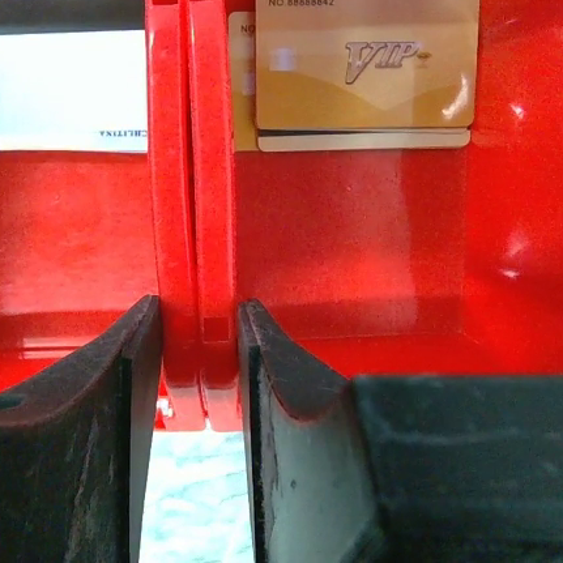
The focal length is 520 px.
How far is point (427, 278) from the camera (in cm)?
21.7
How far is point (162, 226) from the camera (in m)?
0.138
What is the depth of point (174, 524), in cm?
23.8
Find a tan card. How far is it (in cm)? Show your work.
Pixel: (354, 56)
Edge pixels: (256, 56), (476, 56)
Size in pixels = 476 - 256 = 220 px
Actual size ≈ 8.3 cm
Depth = focal length × actual size / size in pixels = 520 × 8.3 / 220 = 19.6 cm
